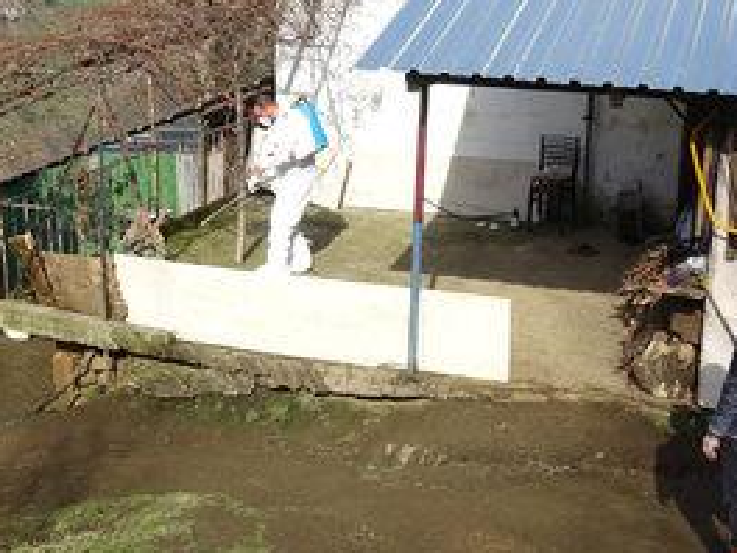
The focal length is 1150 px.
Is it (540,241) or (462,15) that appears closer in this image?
(462,15)

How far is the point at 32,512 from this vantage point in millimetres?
8133

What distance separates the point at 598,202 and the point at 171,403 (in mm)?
5654

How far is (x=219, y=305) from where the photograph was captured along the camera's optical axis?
9704 millimetres

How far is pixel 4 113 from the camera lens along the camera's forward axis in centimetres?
1048

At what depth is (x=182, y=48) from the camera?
11785mm

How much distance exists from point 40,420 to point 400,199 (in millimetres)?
5365

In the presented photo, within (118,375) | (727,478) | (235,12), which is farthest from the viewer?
(235,12)

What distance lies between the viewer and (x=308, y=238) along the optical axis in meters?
12.6

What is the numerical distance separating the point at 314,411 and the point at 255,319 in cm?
94

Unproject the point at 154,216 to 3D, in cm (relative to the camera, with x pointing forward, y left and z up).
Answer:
(1211, 225, 63)

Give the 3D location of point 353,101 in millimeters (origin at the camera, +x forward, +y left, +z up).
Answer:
(13767, 187, 2087)

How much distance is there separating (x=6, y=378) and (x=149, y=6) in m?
4.16

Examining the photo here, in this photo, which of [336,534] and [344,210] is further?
[344,210]

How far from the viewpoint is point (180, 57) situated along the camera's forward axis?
38.6 ft

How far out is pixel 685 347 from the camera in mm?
8623

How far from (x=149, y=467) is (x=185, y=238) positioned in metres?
4.47

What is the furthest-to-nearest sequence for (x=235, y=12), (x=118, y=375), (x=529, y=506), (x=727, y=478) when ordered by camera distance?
(x=235, y=12), (x=118, y=375), (x=529, y=506), (x=727, y=478)

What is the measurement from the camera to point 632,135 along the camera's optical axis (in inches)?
506

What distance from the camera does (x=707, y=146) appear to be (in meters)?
8.49

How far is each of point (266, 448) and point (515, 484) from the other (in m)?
2.17

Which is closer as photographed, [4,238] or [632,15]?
[632,15]

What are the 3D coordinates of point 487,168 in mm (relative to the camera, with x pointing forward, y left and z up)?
(13379, -1373, 1248)
